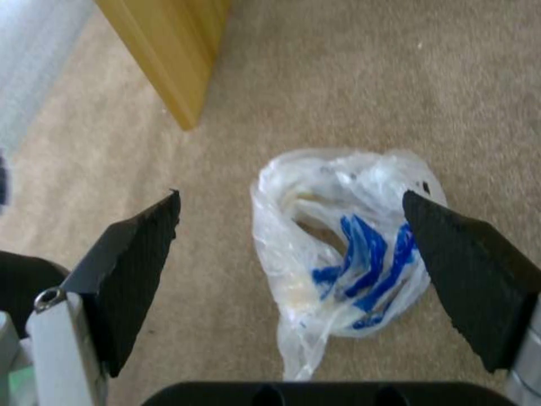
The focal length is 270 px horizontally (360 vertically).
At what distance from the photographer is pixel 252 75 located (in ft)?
1.36

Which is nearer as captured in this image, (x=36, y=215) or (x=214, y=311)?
(x=214, y=311)

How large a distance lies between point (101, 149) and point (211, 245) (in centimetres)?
32.4

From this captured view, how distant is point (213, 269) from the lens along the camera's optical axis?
1.007ft

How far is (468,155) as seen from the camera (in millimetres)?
248

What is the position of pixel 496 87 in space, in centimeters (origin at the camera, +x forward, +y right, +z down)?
(26.3, 21.8, -8.6)

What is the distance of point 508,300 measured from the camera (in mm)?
69

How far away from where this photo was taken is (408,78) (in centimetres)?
30.6

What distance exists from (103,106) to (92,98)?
62 millimetres

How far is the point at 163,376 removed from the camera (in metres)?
0.28

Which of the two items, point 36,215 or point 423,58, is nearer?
point 423,58

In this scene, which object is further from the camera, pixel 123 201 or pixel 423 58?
pixel 123 201

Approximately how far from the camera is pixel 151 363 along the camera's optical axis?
29.1cm

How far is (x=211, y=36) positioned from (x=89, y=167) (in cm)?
28.3

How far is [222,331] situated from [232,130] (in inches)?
8.11

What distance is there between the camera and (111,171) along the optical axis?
461mm

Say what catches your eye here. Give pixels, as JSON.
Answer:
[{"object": "bag", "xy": [344, 247]}]

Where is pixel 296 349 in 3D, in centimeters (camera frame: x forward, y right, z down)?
(21.1, 1.9, 8.4)
